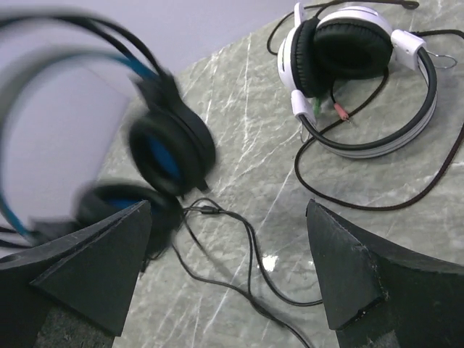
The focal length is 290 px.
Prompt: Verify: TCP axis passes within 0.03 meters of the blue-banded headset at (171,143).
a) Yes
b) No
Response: b)

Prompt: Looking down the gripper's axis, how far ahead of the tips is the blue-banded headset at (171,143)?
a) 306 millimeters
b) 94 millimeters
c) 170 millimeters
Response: b)

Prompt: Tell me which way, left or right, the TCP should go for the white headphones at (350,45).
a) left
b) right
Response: b)

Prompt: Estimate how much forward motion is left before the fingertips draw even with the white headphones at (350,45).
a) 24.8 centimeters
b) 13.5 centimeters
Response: a)

